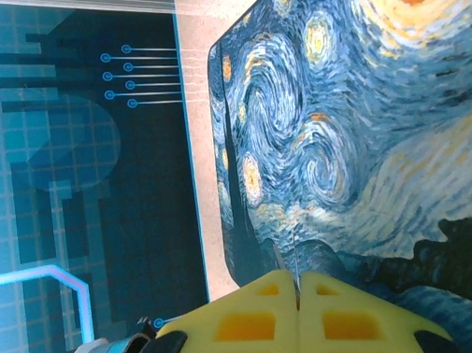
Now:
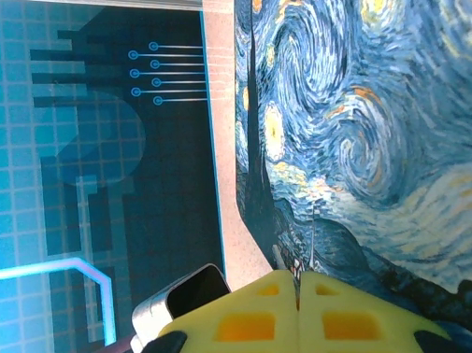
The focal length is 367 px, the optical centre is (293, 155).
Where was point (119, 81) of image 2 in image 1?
[91, 84]
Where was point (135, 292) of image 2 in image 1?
[113, 298]
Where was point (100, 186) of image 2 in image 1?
[74, 191]
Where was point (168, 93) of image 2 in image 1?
[143, 96]
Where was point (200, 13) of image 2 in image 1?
[173, 16]
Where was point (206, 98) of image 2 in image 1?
[181, 101]
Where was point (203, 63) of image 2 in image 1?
[177, 65]
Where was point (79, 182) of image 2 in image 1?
[53, 187]
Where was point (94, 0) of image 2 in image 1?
[63, 3]
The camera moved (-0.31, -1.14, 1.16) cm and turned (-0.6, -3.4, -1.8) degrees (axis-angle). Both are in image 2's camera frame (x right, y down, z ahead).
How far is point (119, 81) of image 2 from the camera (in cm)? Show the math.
Same point in image 1: (91, 84)
Lens distortion: small
With the camera's turn undone = (91, 84) rotated by (0.6, 3.4, 1.8) degrees = (120, 76)
Parallax in y = 76 - 81 = -5 px, too small to triangulate
Depth ≈ 69.8 cm
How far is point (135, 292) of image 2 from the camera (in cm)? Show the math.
Same point in image 1: (113, 298)
Lens distortion: small
With the camera's turn undone = (113, 298) rotated by (0.6, 3.4, 1.8) degrees = (136, 285)
Parallax in y = 285 - 292 = -7 px, too small to triangulate
Depth ≈ 67.9 cm
